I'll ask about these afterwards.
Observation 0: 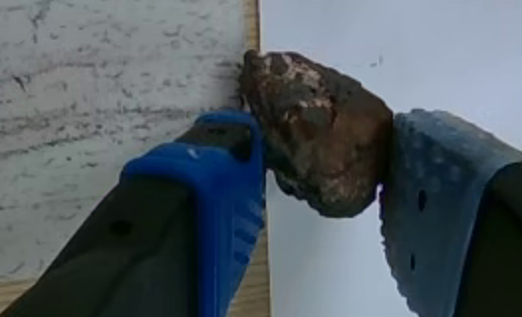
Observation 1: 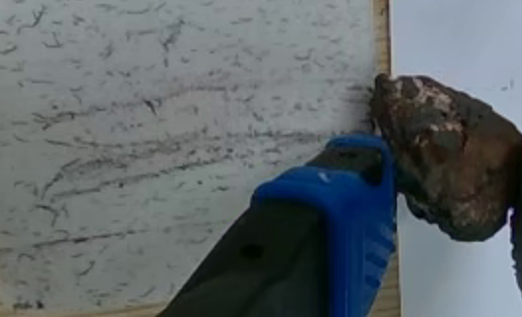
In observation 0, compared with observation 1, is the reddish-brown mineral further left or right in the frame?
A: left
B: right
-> A
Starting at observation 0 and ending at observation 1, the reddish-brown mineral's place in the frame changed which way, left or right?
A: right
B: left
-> A
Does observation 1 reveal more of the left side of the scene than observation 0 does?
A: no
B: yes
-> B
